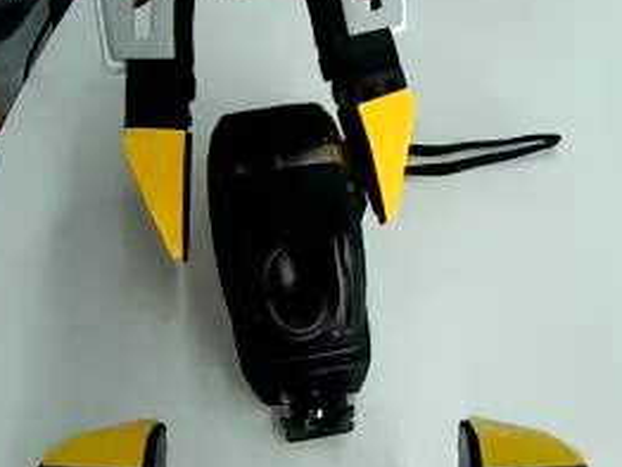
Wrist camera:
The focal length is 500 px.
Input: I need to know which of the surface at <164, 20> and the surface at <183, 257> is farther from the camera. Use a full sentence.
Output: In terms of distance to the camera, between the surface at <164, 20> and the surface at <183, 257> the larger belongs to the surface at <183, 257>.
Input: Tell me the distance from the viewpoint to the surface at <200, 283>. Use a full sentence.
Output: The photo places the surface at <200, 283> at a depth of 21.4 centimeters.
Input: How far is the surface at <205, 79> from me, looking through this camera? Use a full sentence.
Output: From where the picture was taken, the surface at <205, 79> is about 32.2 centimeters away.
Input: How far back is the surface at <504, 235> relative to the surface at <423, 389>, as seen by the camera? Use a full sentence.
Output: From the viewpoint, the surface at <504, 235> is farther than the surface at <423, 389> by approximately 4.4 centimeters.
Input: Determine whether the surface at <523, 46> is positioned at a distance of less than 14 centimeters from the camera. Write 1 for yes and 0 for no.
Output: 0
Input: If you measured straight from the surface at <523, 46> to the surface at <200, 283> with a ruler, what would you get? Use a full sentence.
Output: A straight line from the surface at <523, 46> to the surface at <200, 283> would be 29.0 centimeters long.
